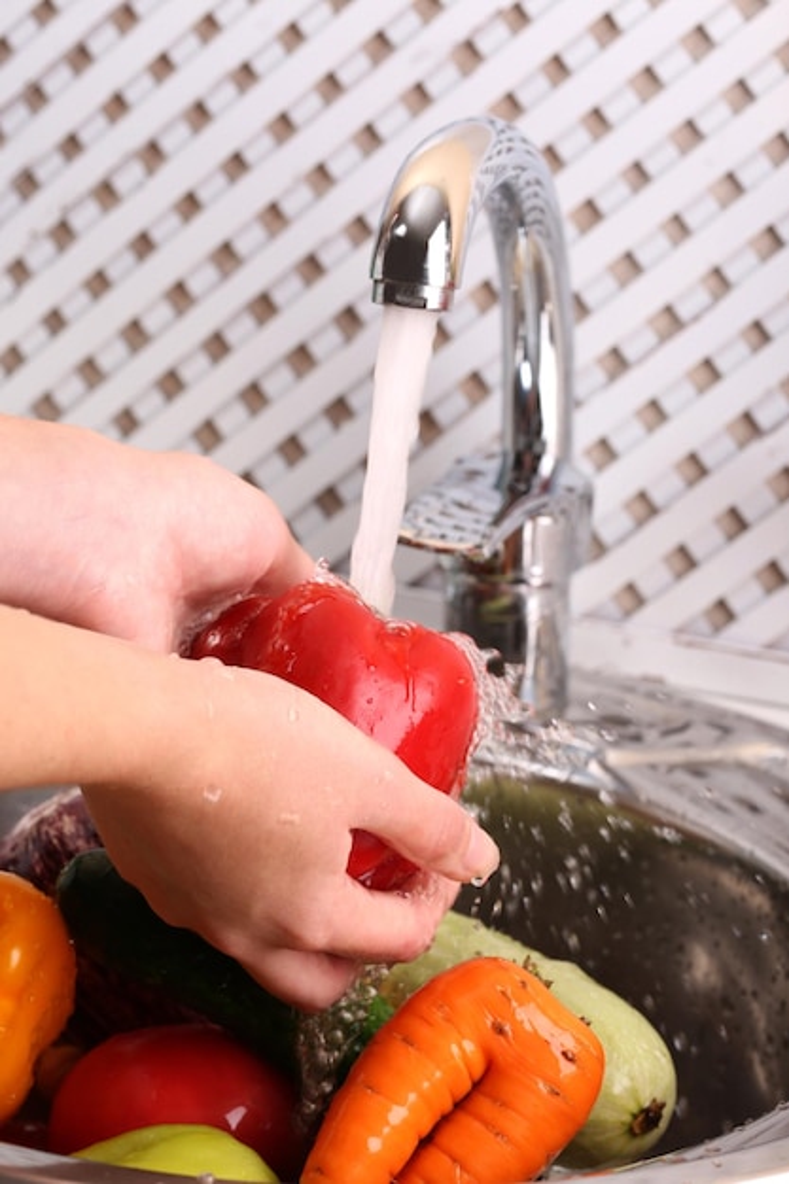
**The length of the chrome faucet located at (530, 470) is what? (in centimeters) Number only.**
27.0

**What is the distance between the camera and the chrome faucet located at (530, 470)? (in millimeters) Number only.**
1231

